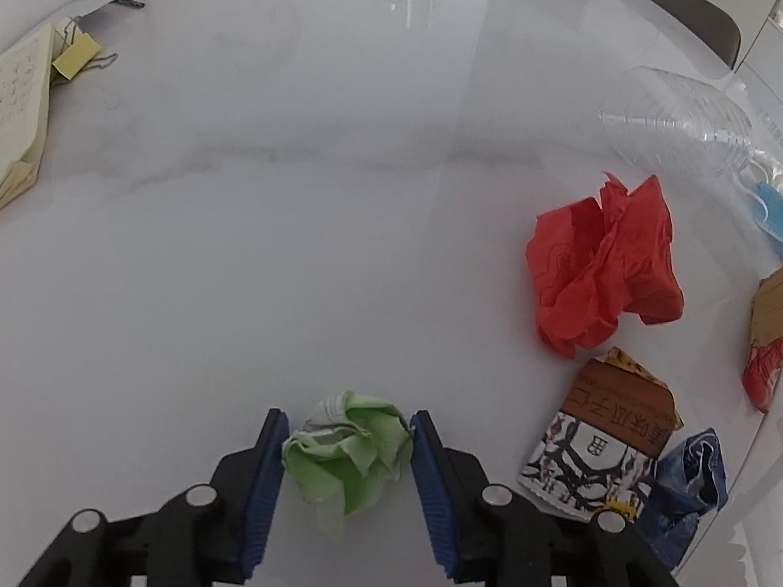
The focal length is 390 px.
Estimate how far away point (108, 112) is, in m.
0.20
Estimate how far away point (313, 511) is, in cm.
12.1
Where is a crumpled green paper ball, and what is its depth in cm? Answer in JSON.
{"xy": [351, 455], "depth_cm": 10.3}
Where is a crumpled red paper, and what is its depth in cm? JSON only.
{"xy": [604, 271], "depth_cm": 11.3}
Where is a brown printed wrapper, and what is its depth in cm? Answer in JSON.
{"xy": [604, 445], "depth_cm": 10.7}
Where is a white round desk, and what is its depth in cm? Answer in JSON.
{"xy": [291, 205], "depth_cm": 16.1}
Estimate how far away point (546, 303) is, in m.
0.12
